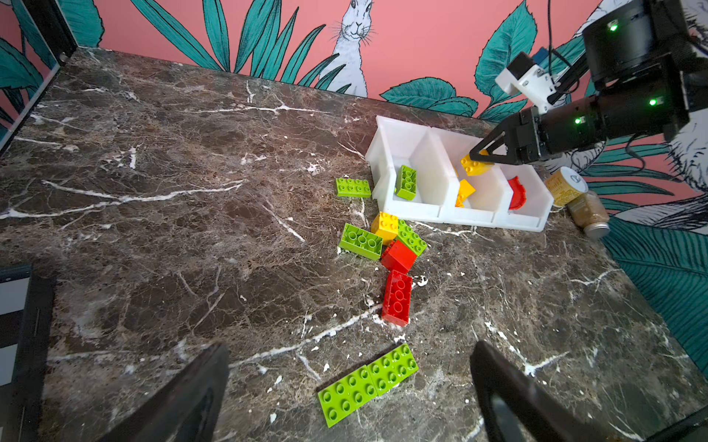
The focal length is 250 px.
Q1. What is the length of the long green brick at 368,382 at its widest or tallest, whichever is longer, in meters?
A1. I make the long green brick at 368,382 about 0.063 meters.

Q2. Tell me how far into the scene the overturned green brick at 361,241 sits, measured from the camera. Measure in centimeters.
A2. The depth is 38.6 centimeters.

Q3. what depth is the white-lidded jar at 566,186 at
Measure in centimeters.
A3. Looks like 59.4 centimeters.

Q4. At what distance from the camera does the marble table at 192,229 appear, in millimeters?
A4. The depth is 333 millimeters.

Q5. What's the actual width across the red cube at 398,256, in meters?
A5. Best guess: 0.044 meters.

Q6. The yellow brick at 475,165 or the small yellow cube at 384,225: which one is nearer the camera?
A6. It looks like the small yellow cube is nearer.

